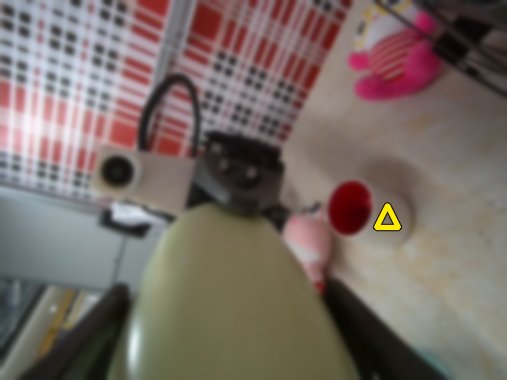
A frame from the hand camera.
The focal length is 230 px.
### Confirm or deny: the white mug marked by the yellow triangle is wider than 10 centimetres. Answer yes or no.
no

